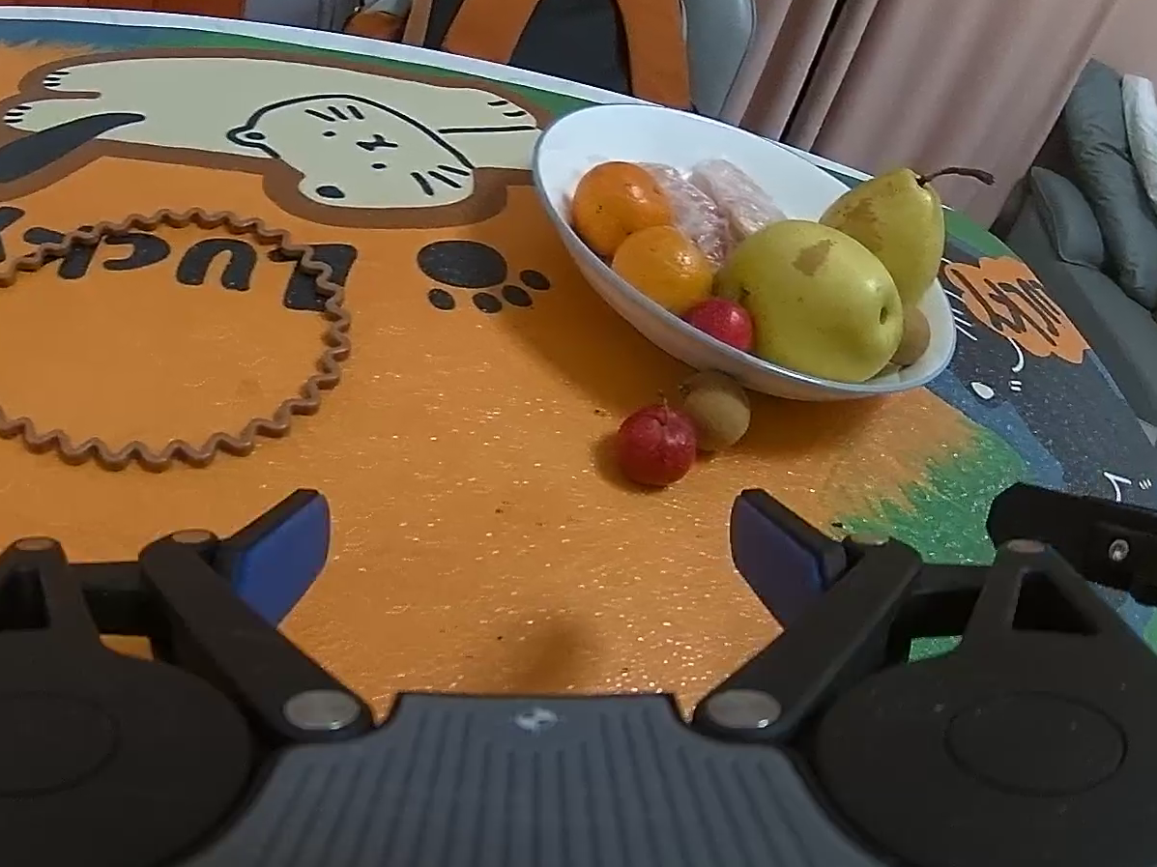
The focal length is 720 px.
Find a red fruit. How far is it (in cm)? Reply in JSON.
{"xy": [655, 441], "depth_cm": 22.0}
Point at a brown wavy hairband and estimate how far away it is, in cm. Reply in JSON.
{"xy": [338, 323], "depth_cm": 24.2}
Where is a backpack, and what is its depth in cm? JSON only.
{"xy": [569, 4], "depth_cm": 68.2}
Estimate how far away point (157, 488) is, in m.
0.18
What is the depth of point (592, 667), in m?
0.18
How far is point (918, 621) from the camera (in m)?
0.08
